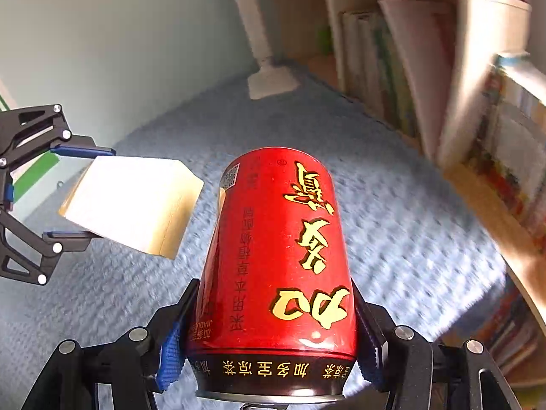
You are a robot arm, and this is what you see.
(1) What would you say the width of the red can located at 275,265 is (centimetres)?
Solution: About 5.8 cm across.
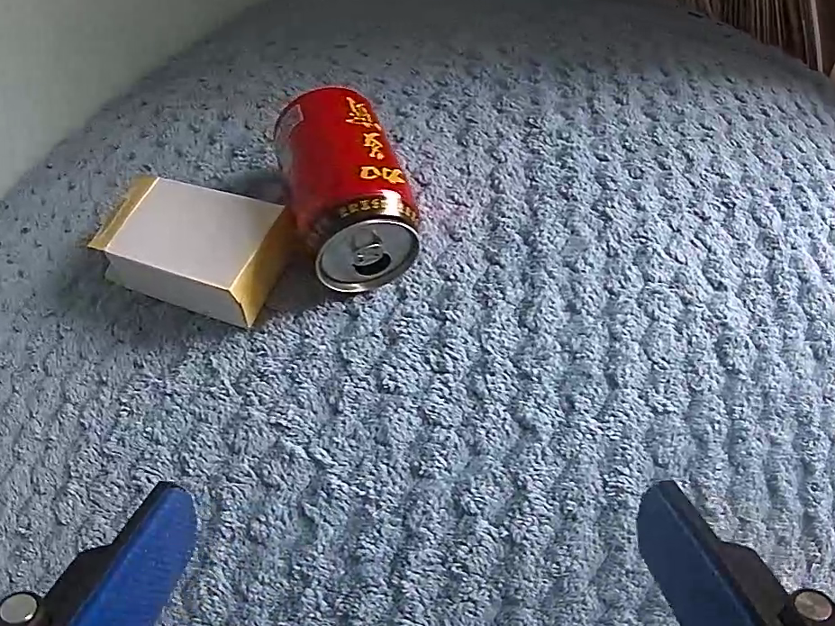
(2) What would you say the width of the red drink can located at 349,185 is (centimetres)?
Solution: About 5.6 cm across.
